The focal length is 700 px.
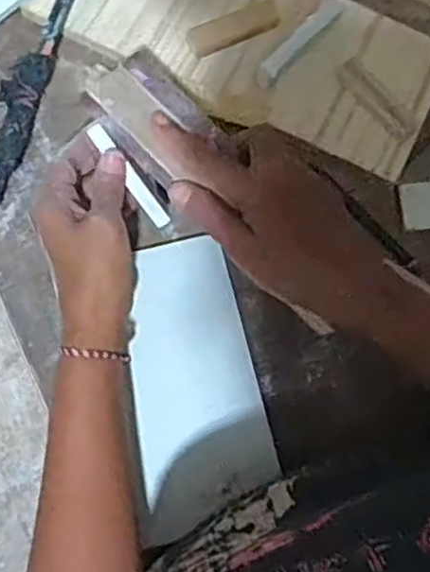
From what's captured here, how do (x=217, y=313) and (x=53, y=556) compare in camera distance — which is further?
(x=217, y=313)

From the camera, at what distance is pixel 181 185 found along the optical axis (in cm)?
40.1

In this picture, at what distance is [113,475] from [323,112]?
0.929 ft

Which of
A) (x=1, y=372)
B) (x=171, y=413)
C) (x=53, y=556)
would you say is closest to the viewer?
(x=53, y=556)

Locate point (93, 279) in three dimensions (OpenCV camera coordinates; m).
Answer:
(-0.069, -0.004, 0.395)

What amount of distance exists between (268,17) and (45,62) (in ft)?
0.539

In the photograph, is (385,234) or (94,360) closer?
(94,360)

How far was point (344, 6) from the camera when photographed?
0.506 meters

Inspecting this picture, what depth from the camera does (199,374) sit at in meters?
0.478

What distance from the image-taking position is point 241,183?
391 millimetres

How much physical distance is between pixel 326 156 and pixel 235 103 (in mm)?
76

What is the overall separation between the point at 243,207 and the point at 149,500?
0.670 ft

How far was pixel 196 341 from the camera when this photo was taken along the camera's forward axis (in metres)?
0.479

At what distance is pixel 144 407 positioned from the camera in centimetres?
47.4

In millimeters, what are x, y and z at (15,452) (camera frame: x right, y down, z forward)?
(-148, 124, 525)

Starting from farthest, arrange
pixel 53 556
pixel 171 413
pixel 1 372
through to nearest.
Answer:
pixel 1 372 → pixel 171 413 → pixel 53 556

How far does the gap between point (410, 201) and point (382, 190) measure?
22 millimetres

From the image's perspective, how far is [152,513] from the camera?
46.0 cm

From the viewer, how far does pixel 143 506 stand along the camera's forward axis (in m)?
0.463

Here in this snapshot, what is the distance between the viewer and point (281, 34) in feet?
1.639

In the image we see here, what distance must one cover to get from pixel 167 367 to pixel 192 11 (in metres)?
0.259

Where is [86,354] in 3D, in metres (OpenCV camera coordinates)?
(-0.073, 0.038, 0.397)
